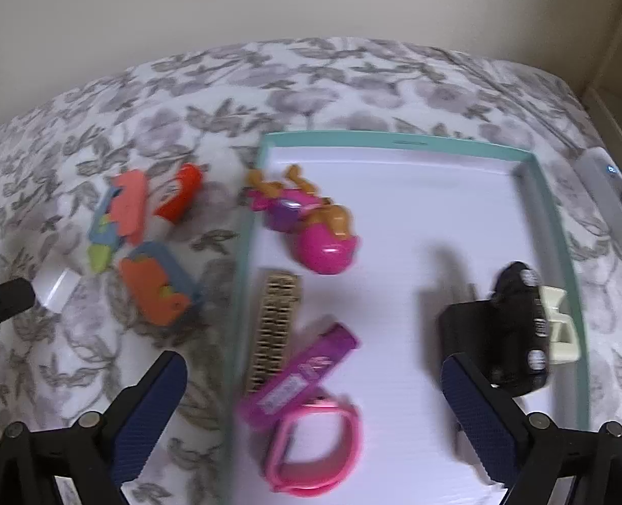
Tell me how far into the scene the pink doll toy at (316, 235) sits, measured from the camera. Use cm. 17.8 centimeters
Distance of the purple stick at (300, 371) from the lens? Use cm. 16.2 centimeters
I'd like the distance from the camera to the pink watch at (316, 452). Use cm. 15.8 centimeters
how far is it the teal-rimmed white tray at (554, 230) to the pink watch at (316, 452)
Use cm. 23.3 centimeters
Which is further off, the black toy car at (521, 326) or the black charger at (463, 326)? The black charger
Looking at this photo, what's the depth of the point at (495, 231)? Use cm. 21.3 centimeters
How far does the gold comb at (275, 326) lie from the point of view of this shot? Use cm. 17.9 centimeters
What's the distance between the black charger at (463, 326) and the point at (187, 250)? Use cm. 19.8 centimeters
